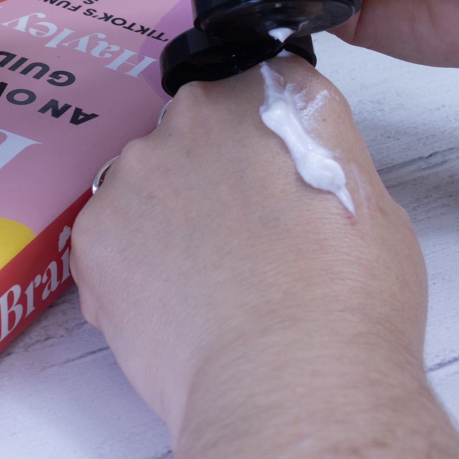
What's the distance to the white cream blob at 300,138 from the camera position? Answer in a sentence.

From the viewpoint of this photo, the white cream blob at 300,138 is 32.0 cm away.

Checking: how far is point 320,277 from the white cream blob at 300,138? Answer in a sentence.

The vector from point 320,277 to the white cream blob at 300,138 has a length of 4.1 cm.

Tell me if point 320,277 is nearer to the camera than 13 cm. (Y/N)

N

